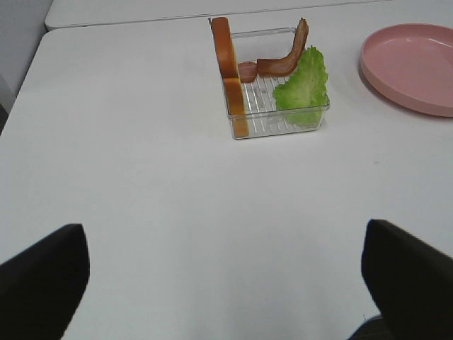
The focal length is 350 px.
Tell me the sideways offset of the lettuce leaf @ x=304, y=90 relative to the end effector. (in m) Looks like 0.123 m right.
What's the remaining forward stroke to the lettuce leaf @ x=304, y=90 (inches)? 16.2 in or so.
